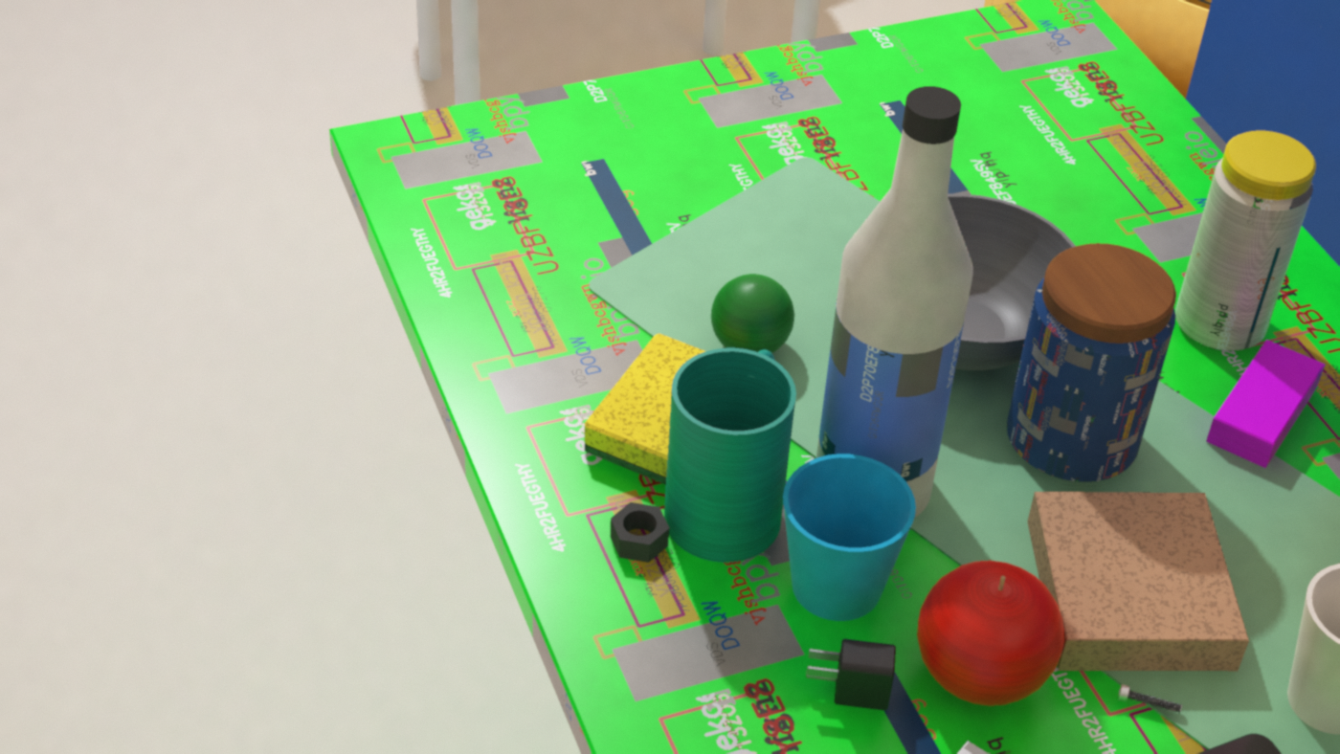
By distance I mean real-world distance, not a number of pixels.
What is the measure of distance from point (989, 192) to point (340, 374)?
0.954 metres

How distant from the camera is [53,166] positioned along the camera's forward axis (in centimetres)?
251.0

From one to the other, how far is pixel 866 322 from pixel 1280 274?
36.0cm

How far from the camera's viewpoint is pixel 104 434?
218.5cm

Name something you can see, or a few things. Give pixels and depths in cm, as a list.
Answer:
- ball [752,314]: 135.6 cm
- box [1137,581]: 122.5 cm

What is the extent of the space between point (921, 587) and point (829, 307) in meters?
0.257

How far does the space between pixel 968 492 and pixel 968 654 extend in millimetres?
187

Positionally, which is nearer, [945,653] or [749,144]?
[945,653]

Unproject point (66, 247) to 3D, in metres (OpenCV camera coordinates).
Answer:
(-0.708, -0.152, 2.402)

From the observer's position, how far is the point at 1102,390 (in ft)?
4.133

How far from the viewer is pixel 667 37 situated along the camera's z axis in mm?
2764

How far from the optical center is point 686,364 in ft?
4.029

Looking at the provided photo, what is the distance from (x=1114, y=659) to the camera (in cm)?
120.5

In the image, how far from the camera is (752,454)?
1.201m

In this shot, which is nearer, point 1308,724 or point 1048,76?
point 1308,724

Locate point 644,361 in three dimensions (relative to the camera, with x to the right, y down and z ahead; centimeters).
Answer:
(-1.7, -1.0, 135.1)

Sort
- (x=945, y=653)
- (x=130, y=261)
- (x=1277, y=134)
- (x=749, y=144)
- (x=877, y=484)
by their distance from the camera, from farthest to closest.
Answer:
(x=130, y=261)
(x=749, y=144)
(x=1277, y=134)
(x=877, y=484)
(x=945, y=653)

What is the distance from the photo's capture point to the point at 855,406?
1.225m
